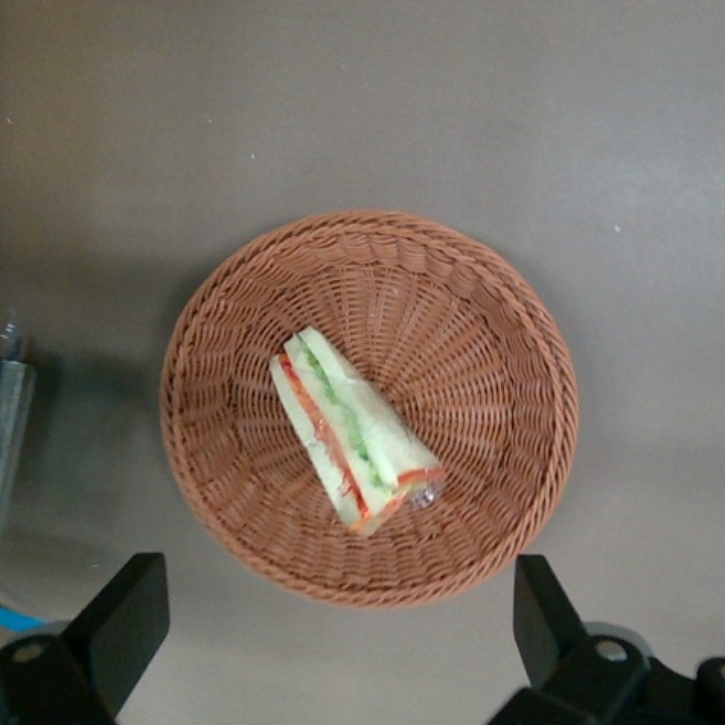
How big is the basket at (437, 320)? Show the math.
Actual size ~ 29.0 cm
Edges: (162, 408), (576, 408)
Apparent size = 576 - 162 = 414 px
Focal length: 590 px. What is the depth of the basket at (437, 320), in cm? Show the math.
Distance = focal length * actual size / apparent size = 590 * 29.0 / 414 = 41.3 cm
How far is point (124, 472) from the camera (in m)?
0.499
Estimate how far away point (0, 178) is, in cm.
44.2
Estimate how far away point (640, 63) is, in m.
0.395
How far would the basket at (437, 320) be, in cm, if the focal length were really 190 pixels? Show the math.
Distance = focal length * actual size / apparent size = 190 * 29.0 / 414 = 13.3 cm
